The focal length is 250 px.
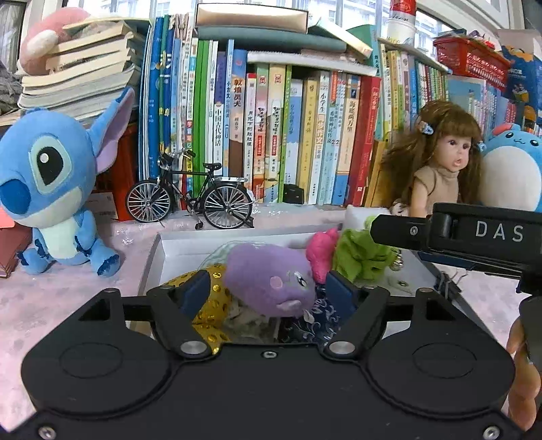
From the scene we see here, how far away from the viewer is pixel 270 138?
0.38 m

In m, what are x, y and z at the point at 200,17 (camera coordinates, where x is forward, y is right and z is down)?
(0.263, -0.095, -0.270)

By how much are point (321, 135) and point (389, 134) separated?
0.14 m

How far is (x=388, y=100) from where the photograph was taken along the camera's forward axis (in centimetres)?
40.5

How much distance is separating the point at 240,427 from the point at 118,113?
293 mm

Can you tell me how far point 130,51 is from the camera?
0.23 metres

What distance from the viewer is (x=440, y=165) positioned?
319 mm

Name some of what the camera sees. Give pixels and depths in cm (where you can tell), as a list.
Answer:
- white box (189,248): 27.6 cm
- blue Stitch plush (50,182)
- pink plush (323,251): 21.3 cm
- model bicycle (191,194): 34.6 cm
- purple plush (271,281): 16.2 cm
- blue round plush (511,169)

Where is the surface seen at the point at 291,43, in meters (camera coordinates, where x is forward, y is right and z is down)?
(0.304, 0.032, -0.245)

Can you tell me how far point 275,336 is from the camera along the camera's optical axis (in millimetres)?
176

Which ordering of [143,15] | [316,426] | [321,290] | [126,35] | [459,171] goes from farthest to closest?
1. [143,15]
2. [459,171]
3. [126,35]
4. [321,290]
5. [316,426]

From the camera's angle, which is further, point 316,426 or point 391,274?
point 391,274

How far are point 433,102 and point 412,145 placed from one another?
0.295 ft

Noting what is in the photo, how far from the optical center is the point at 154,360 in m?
0.05

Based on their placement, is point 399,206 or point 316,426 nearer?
point 316,426

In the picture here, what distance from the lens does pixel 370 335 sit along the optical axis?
0.07 m

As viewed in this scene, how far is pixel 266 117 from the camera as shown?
36.2 cm

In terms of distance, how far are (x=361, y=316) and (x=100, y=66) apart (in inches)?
14.06
